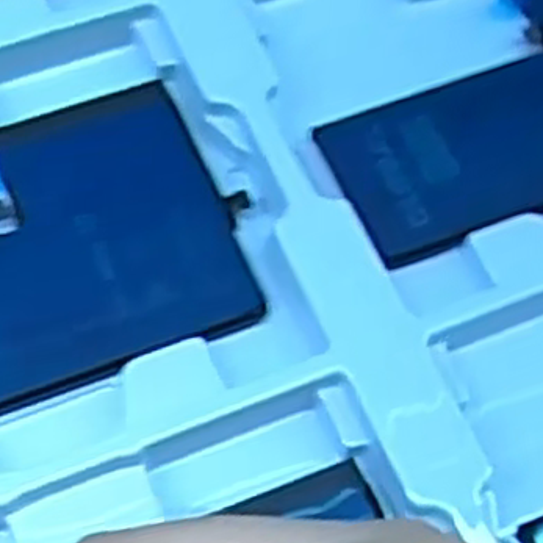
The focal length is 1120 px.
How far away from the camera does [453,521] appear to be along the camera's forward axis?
21.3 centimetres

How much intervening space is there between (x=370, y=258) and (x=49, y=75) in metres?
0.088

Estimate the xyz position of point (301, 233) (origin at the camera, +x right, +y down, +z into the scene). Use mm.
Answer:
(6, -8, 243)

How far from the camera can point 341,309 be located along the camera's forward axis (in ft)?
0.769

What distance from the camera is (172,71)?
26.9 centimetres

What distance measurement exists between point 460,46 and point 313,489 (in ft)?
0.395

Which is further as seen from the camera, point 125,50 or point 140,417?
point 125,50

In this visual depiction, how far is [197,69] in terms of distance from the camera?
0.866 ft

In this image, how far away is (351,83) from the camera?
274 mm

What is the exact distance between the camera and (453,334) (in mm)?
238

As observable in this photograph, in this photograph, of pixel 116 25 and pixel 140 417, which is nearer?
pixel 140 417

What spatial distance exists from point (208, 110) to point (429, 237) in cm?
5.8

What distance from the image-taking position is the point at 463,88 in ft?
0.905

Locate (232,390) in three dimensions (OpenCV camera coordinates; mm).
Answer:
(-8, 24, 228)

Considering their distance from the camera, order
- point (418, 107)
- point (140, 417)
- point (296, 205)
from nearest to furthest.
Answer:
point (140, 417)
point (296, 205)
point (418, 107)

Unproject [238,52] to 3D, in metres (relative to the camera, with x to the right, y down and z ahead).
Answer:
(-0.008, -0.051, 0.266)

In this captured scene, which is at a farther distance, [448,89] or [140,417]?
[448,89]

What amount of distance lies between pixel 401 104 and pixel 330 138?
0.066 feet

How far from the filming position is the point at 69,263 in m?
0.243

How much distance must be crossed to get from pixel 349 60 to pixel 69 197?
7.7 centimetres

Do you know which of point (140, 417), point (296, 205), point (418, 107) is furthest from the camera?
point (418, 107)

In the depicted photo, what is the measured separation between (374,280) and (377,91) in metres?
0.056

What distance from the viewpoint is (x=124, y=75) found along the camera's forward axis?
27.0 cm
